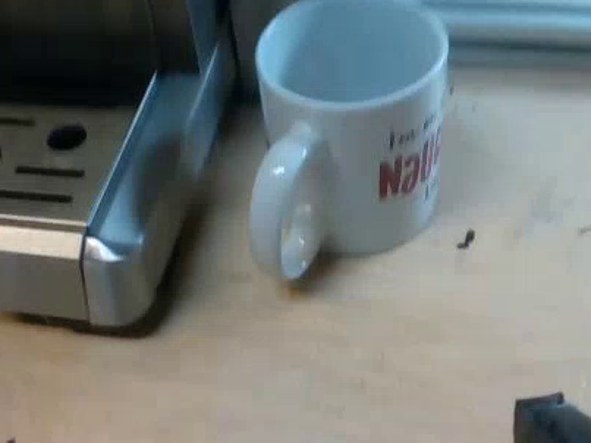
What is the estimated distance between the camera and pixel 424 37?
0.41 m

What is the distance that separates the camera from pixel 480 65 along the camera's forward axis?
20.45 inches

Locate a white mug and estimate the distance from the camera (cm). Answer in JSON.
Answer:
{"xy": [354, 123], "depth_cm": 36.9}

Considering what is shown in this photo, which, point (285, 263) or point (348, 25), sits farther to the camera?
point (348, 25)

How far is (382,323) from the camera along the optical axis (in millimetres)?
403

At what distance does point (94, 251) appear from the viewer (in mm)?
376

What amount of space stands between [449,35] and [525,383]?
0.704ft

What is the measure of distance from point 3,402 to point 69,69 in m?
0.17

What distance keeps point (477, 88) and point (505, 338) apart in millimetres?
168

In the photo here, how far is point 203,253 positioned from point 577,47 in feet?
0.76

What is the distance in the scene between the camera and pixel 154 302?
1.381 feet

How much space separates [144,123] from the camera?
16.80 inches

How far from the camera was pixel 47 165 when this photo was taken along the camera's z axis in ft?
1.34

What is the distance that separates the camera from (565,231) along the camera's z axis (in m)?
0.43

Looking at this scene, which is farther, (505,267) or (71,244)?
(505,267)

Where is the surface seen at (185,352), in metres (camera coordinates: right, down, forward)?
(-0.050, 0.059, 0.400)

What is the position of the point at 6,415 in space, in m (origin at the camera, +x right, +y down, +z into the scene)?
(-0.127, 0.085, 0.383)

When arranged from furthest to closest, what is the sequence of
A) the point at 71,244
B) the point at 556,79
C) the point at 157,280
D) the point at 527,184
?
1. the point at 556,79
2. the point at 527,184
3. the point at 157,280
4. the point at 71,244
